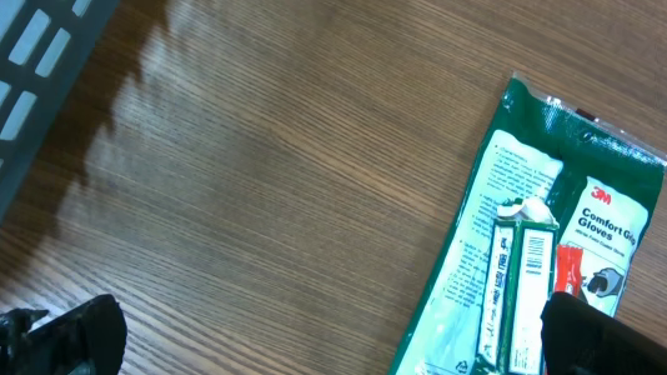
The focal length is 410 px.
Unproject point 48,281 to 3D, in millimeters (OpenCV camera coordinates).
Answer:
(-176, 58, 252)

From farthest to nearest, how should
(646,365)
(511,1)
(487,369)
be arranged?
(511,1) → (487,369) → (646,365)

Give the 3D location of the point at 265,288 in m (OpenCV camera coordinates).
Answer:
(-0.044, 0.064, 0.263)

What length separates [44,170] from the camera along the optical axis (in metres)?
0.254

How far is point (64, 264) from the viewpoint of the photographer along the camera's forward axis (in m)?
0.253

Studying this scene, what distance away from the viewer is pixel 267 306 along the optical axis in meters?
0.263

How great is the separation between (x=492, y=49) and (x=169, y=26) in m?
0.224

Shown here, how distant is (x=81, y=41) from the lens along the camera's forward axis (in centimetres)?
24.2

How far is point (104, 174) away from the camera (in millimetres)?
257

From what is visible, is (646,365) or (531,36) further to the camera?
(531,36)

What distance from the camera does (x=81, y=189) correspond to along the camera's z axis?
0.839ft

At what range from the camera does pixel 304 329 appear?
0.264 metres

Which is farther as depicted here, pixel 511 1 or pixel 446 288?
pixel 511 1

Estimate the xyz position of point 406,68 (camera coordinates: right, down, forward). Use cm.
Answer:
(5.1, -8.3, 27.8)

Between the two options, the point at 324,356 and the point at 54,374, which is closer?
the point at 54,374

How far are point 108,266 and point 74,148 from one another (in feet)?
0.257

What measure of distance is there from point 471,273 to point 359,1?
198 mm

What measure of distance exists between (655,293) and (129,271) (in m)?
0.361

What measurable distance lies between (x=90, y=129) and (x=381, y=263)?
0.207 meters

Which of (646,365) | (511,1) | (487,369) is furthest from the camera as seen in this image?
(511,1)

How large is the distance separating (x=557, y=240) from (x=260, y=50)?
0.234 metres

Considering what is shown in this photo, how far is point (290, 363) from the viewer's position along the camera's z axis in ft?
0.861

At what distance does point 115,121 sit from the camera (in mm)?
259
